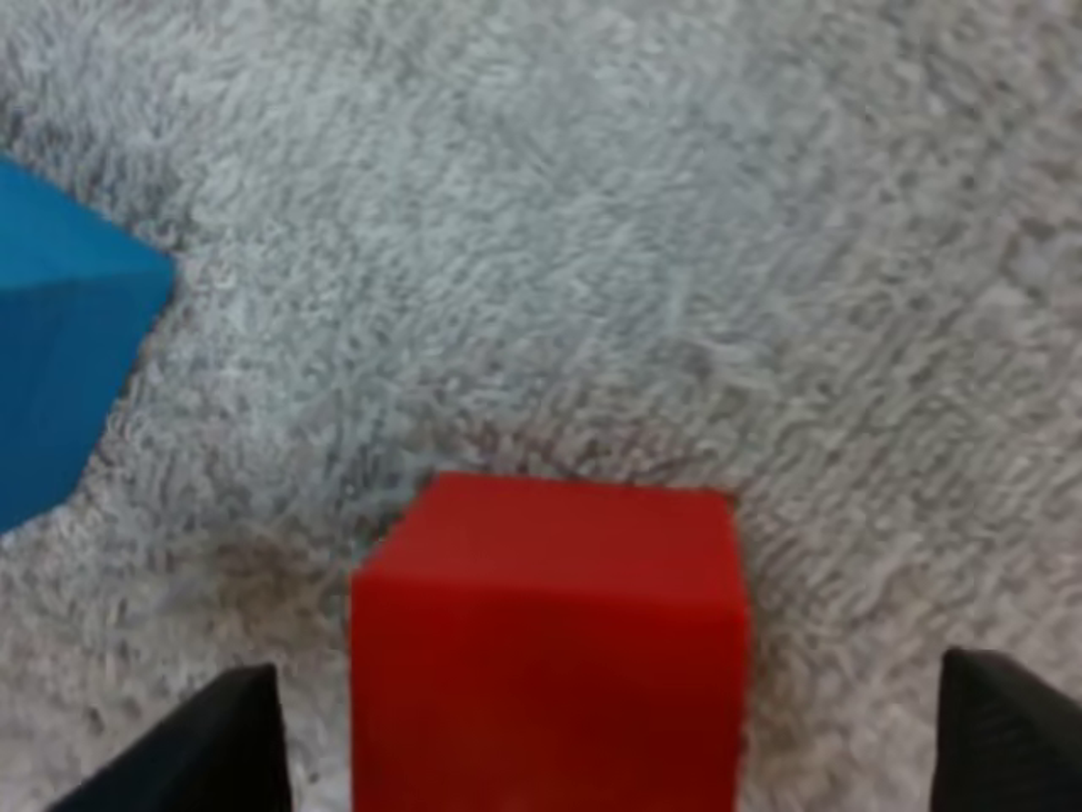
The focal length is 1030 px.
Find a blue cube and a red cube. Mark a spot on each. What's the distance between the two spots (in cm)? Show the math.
Blue cube: pixel (85, 288), depth: about 12.1 cm
Red cube: pixel (550, 630), depth: about 10.2 cm
Difference in the image plane: about 6.5 cm
Depth difference = 12.1 - 10.2 = 1.9 cm
Distance = sqrt(difference in the image plane^2 + depth difference^2) = sqrt(6.5^2 + 1.9^2) = 6.8 cm
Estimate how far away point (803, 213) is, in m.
0.130
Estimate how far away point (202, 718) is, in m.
0.094
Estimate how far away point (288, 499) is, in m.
0.146
